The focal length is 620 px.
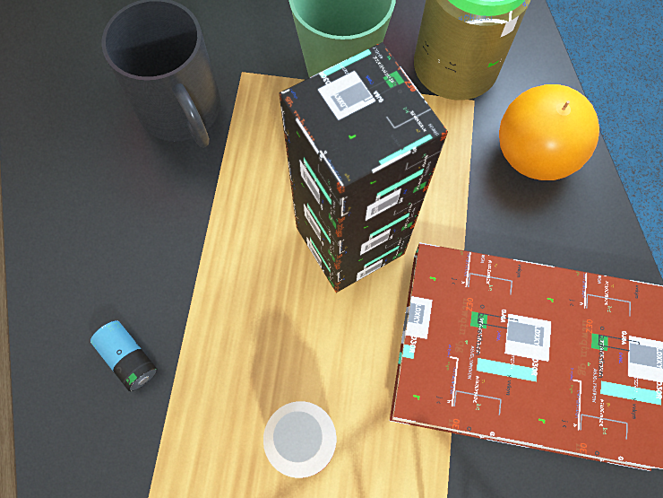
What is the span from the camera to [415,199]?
408 mm

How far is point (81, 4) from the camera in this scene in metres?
0.611

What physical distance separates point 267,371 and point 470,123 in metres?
0.287

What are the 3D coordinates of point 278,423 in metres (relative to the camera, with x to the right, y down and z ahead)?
(-0.033, 0.107, 0.384)

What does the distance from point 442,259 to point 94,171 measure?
0.311 m

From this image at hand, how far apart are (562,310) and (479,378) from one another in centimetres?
8.5

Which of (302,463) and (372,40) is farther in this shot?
(372,40)

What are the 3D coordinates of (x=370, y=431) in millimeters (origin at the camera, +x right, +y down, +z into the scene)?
(30, 139, 478)

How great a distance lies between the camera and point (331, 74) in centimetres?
34.5

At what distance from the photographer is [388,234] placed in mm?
446

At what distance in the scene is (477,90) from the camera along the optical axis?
0.559m

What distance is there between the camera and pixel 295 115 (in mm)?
337

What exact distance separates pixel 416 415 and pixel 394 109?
8.94 inches

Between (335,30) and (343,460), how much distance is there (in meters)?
0.375

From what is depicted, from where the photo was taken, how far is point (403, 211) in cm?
41.7

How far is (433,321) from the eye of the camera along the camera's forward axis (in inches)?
18.63

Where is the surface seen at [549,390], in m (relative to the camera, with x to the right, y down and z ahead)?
(0.160, 0.104, 0.456)

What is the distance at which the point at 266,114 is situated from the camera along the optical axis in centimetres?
57.0

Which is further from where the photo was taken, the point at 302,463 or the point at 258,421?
the point at 258,421

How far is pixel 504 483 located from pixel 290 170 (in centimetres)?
28.1
